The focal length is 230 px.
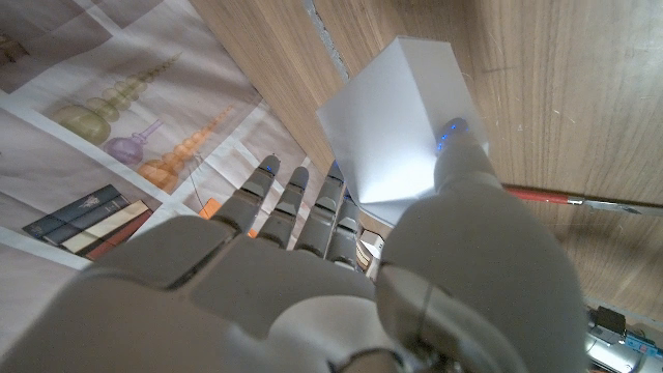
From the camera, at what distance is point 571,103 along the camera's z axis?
222mm

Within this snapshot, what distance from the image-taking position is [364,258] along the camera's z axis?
2.918 feet

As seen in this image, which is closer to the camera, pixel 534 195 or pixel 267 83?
pixel 534 195

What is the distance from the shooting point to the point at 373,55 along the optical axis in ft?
0.964

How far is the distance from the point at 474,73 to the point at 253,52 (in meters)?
0.360

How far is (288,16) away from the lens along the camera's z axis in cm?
31.5

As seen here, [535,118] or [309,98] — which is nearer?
[535,118]

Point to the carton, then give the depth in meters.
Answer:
(399, 122), 0.125 meters

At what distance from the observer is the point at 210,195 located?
1.536 ft

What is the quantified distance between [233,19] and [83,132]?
0.895 feet

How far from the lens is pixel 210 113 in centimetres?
44.7

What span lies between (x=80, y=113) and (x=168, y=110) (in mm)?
106

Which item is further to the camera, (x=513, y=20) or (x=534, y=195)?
(x=534, y=195)

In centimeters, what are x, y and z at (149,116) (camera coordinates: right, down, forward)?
(-30.8, -12.0, 38.5)

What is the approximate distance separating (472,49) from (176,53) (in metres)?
0.458

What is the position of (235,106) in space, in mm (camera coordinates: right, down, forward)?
(-206, -168, 478)

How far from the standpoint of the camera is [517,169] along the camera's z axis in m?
0.310

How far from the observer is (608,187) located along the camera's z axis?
0.263 meters
